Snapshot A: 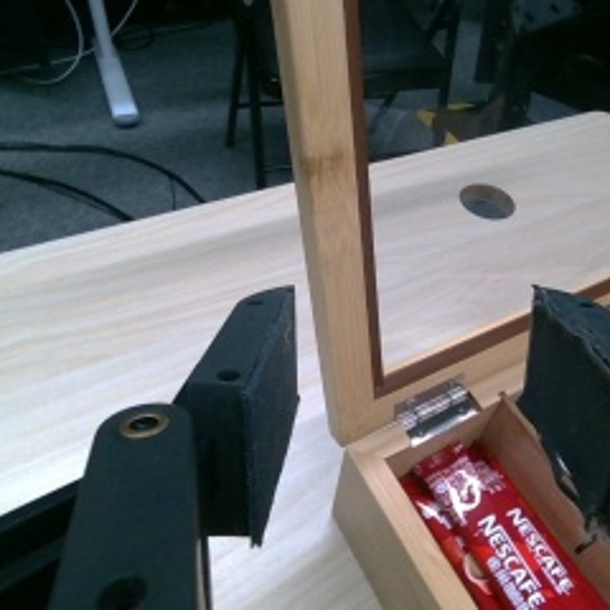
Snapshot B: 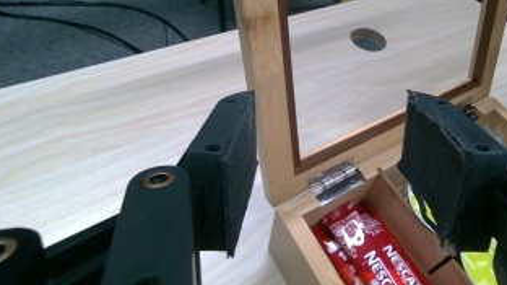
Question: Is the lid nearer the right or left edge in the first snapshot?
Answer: Right.

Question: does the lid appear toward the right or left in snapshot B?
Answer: Right.

